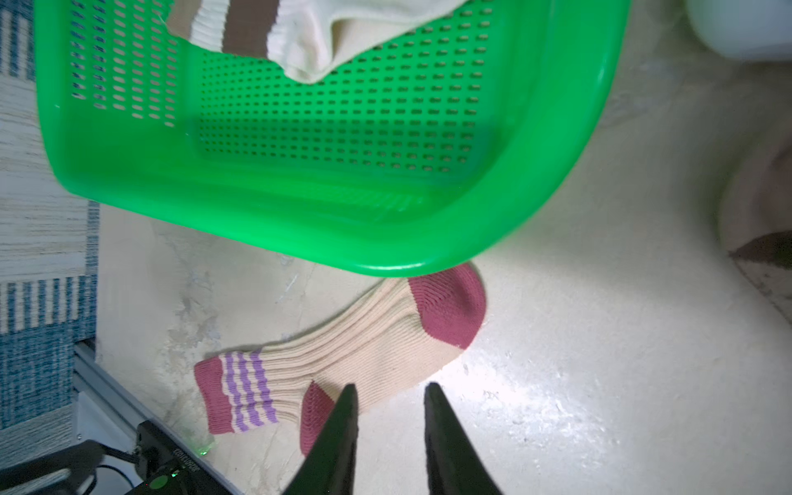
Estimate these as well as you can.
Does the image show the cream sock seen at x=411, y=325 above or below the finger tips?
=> above
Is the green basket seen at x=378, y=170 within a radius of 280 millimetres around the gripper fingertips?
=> yes
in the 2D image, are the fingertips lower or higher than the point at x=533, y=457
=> higher
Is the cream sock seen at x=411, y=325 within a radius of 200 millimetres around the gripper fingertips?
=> yes
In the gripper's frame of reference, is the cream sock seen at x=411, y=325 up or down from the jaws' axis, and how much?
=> down: 51 millimetres
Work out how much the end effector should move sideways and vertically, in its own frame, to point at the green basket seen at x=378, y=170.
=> left: 11 millimetres / up: 43 millimetres
